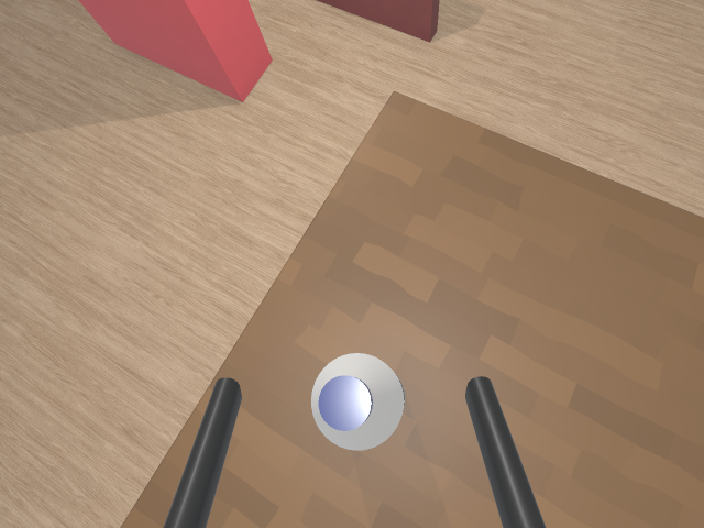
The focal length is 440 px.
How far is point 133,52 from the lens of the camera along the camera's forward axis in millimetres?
1602

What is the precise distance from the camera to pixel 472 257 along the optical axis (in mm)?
467

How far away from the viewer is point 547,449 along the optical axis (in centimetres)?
40.8

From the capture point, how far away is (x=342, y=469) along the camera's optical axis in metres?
0.425

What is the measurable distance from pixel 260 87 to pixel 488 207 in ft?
4.049

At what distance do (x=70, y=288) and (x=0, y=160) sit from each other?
1.966 feet

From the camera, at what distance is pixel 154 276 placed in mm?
1340

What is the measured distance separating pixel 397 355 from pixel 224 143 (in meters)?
1.204

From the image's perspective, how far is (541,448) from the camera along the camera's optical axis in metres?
0.409

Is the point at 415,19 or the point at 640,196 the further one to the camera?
the point at 415,19

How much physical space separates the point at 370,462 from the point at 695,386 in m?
0.314

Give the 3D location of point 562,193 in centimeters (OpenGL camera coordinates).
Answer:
(23.0, 7.7, -47.5)

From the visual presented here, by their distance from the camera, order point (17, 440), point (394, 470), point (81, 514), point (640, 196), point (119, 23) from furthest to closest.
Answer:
point (119, 23), point (17, 440), point (81, 514), point (640, 196), point (394, 470)

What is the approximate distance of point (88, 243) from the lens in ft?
4.595

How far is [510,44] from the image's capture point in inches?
55.64

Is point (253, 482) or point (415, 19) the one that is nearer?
point (253, 482)

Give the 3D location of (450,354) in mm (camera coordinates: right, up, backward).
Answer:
(100, -92, -442)
